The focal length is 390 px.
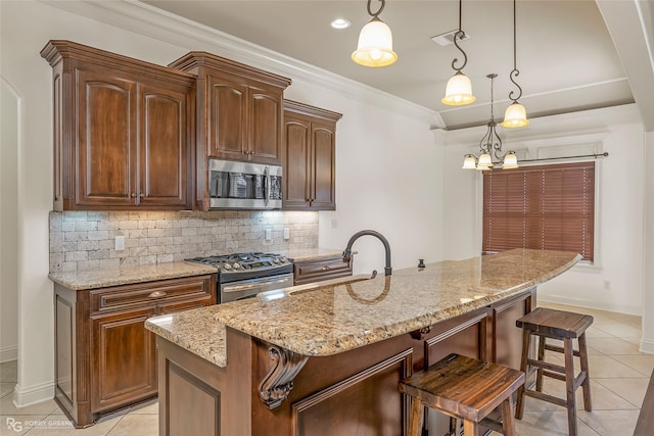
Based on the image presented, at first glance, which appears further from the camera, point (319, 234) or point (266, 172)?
point (319, 234)

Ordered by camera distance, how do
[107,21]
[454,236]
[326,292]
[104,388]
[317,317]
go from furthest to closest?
[454,236]
[107,21]
[104,388]
[326,292]
[317,317]

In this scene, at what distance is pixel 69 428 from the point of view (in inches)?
98.4

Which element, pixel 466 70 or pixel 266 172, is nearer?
pixel 266 172

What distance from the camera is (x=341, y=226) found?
5.00m

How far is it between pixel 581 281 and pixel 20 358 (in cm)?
654

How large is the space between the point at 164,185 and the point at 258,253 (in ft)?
3.82

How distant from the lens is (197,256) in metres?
3.64

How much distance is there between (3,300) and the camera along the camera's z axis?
355 cm

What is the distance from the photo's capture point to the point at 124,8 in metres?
3.07

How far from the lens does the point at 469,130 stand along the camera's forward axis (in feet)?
21.0

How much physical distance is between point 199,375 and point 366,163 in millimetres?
4311

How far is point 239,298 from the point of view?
3.18 m

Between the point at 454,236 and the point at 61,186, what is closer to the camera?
the point at 61,186

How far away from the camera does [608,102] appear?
206 inches

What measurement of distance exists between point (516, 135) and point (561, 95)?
33.9 inches

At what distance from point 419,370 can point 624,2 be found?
2.26m

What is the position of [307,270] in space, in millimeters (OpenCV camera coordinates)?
(-195, 510, 3803)

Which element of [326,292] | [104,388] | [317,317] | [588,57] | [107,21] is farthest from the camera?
[588,57]

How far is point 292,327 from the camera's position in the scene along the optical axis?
1.06 meters

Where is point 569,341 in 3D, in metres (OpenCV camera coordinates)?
(1.47, 0.75, 2.35)

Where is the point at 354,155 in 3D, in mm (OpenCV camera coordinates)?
(363, -835, 5203)

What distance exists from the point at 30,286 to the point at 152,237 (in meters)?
0.91
